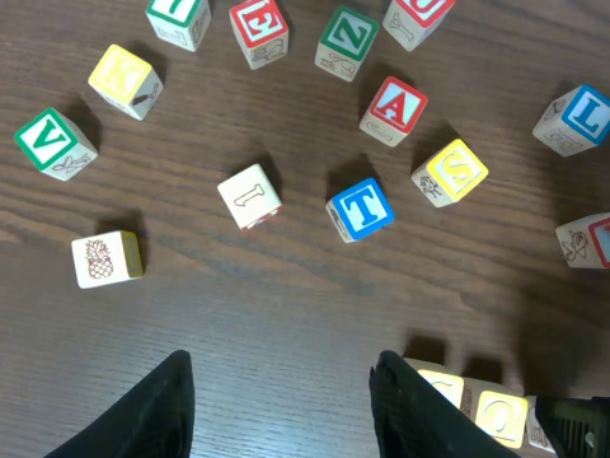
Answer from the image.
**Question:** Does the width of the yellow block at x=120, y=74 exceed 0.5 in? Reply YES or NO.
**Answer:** YES

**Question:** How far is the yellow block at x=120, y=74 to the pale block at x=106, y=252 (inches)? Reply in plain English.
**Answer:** About 4.4 in, straight-line.

